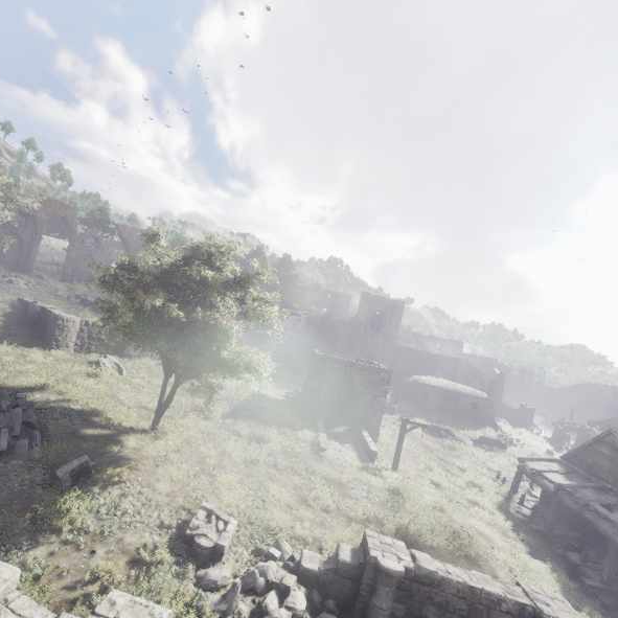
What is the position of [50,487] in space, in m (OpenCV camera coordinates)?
(-8.29, 5.76, 10.39)

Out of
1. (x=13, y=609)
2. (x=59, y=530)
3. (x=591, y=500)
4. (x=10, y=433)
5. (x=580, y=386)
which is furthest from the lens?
(x=580, y=386)

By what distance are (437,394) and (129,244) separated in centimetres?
4663

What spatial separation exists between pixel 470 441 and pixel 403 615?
83.2 feet

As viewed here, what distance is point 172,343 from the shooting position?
1403 centimetres

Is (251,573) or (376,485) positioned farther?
(376,485)

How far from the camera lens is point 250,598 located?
339 inches

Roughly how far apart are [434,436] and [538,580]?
17.6m

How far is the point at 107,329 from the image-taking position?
2386cm

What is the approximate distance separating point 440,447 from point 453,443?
1.82 meters

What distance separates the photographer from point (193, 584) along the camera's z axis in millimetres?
8782

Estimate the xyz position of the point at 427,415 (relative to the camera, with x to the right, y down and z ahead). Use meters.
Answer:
(12.45, 11.36, 35.34)

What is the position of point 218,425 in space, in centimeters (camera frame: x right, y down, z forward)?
(-523, 671, 1891)

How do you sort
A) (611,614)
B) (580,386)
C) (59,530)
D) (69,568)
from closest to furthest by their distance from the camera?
(69,568)
(59,530)
(611,614)
(580,386)

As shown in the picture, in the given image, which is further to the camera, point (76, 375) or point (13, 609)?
point (76, 375)

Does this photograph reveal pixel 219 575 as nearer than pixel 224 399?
Yes

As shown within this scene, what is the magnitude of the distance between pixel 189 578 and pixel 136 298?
907cm

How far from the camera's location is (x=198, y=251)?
14.9m

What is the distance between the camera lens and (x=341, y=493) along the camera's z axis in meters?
15.5

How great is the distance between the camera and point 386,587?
29.9 feet

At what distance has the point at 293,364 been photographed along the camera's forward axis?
137 ft

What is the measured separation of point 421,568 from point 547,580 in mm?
8308

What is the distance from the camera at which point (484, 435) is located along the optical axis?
110 feet
